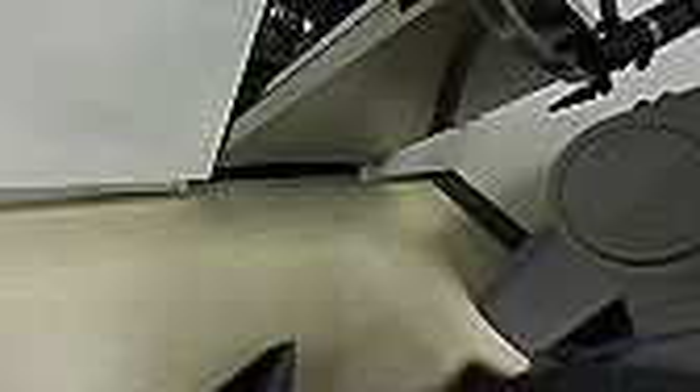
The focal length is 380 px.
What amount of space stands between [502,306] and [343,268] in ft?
1.794

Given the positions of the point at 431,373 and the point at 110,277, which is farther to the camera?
the point at 431,373

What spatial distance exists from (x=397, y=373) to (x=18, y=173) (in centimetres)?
90.4

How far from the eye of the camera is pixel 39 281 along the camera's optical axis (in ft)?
2.411

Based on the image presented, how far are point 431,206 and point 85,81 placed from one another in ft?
4.945

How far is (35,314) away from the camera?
70.3 cm

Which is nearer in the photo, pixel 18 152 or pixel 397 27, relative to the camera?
pixel 397 27

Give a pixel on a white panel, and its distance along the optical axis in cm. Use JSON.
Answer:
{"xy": [110, 89], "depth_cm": 64.4}

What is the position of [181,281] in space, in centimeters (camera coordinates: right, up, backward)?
(-38.9, -19.6, -87.6)

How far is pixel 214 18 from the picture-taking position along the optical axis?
25.38 inches

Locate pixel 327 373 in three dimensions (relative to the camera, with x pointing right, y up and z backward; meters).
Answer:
(-0.053, -0.410, -0.881)

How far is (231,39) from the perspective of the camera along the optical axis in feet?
2.250

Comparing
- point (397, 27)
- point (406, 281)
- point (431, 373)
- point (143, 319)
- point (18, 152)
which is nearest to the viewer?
point (397, 27)

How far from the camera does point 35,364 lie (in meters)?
0.657

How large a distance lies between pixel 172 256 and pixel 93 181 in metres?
0.245

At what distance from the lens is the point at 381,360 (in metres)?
0.971

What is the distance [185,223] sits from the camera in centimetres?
99.2

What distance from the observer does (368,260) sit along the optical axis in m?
1.273
